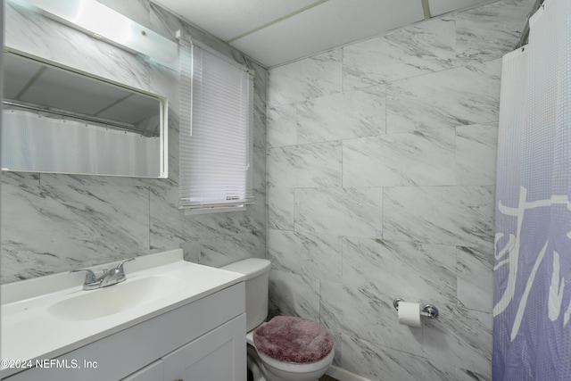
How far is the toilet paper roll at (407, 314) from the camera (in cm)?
161.8
